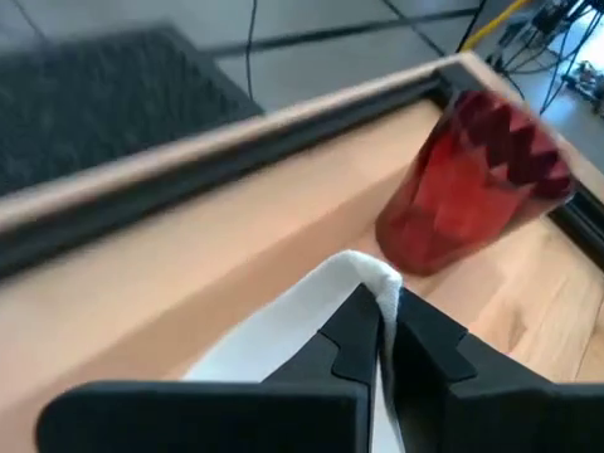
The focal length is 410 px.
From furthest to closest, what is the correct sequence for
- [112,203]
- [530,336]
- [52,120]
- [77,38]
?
1. [77,38]
2. [52,120]
3. [530,336]
4. [112,203]

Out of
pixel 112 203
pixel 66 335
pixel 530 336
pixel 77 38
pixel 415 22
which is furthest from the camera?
pixel 415 22

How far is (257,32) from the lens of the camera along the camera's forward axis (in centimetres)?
182.4

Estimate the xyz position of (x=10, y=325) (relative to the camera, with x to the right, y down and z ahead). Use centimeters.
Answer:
(-13.2, 4.5, 19.7)

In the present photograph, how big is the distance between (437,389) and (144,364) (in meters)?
0.18

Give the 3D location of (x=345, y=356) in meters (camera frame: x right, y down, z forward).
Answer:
(0.007, 0.021, 0.065)

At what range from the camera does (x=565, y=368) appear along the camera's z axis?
0.957 ft

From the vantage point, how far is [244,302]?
24.0cm

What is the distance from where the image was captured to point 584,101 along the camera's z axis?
2.75 m

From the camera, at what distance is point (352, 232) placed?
29.8 centimetres

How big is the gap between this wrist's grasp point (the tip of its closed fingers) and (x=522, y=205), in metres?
0.15

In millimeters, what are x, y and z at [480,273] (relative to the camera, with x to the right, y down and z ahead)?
(144, 38, 317)

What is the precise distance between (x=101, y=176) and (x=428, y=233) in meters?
0.20

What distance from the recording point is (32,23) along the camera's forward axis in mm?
1394

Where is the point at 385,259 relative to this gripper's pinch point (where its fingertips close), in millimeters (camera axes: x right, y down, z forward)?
(41, 4, 187)

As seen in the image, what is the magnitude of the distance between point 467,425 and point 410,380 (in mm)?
25

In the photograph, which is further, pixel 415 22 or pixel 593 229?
pixel 415 22

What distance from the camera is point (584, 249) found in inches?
15.05

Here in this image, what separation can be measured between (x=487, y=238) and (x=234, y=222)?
0.16 metres

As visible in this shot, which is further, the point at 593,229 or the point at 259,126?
the point at 593,229

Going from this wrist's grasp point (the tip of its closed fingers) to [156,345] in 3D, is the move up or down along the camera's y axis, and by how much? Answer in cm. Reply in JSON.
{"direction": "down", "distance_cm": 4.0}

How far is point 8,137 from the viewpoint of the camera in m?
0.47

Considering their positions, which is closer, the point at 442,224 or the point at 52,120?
the point at 442,224

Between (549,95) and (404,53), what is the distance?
1145 mm

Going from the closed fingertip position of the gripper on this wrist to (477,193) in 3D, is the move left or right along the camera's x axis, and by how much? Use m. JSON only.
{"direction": "right", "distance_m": 0.077}

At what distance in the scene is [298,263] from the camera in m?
0.27

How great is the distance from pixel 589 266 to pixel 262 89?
1431mm
